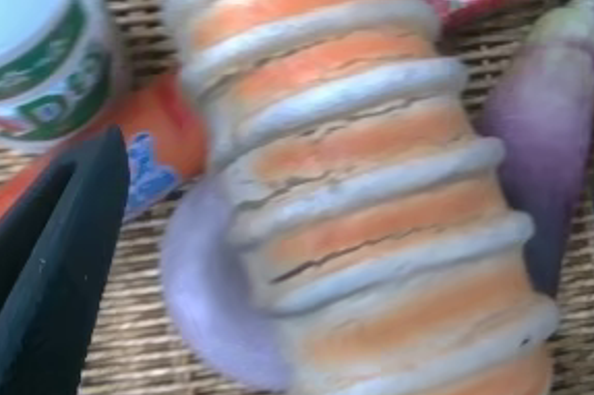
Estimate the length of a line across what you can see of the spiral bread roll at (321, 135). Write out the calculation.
True size ≈ 5.9 cm
Edges: (218, 174), (464, 82)
Size in pixels = √((464 - 218)² + (174 - 82)²) = 263 px
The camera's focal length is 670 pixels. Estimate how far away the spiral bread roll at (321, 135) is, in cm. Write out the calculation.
Depth = focal length · true size / size in pixels = 670 · 5.9 / 263 = 15.0 cm
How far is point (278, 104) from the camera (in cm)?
14.1
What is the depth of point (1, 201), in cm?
18.3
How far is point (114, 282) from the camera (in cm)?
21.2
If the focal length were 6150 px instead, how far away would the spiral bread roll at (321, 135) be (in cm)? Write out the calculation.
Depth = focal length · true size / size in pixels = 6150 · 5.9 / 263 = 138.0 cm
